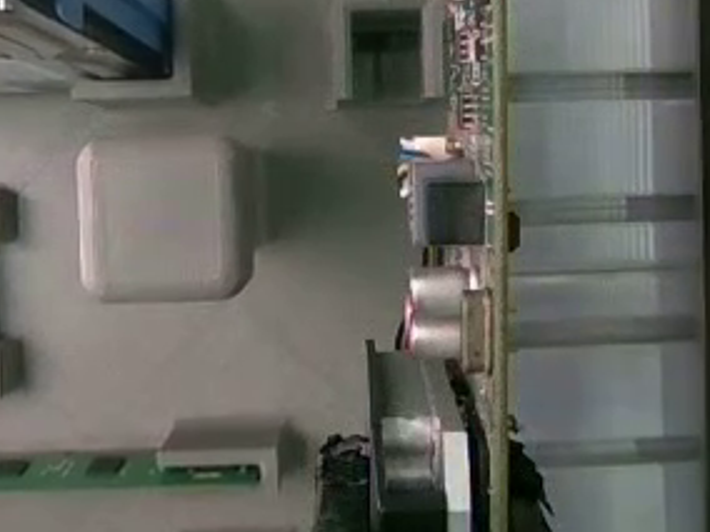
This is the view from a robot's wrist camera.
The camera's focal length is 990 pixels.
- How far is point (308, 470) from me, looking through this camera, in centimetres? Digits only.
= 32.3
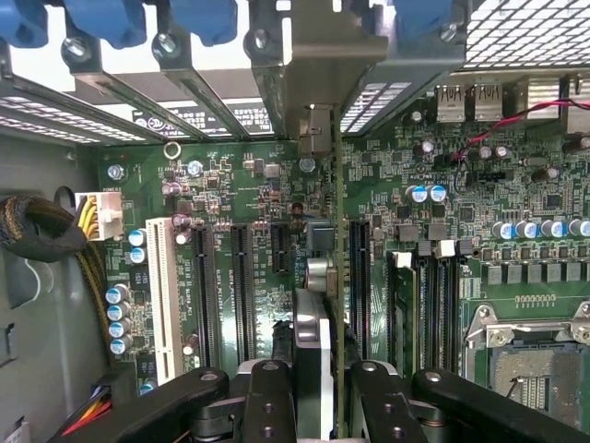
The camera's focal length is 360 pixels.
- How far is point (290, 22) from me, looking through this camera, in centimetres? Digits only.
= 7.8
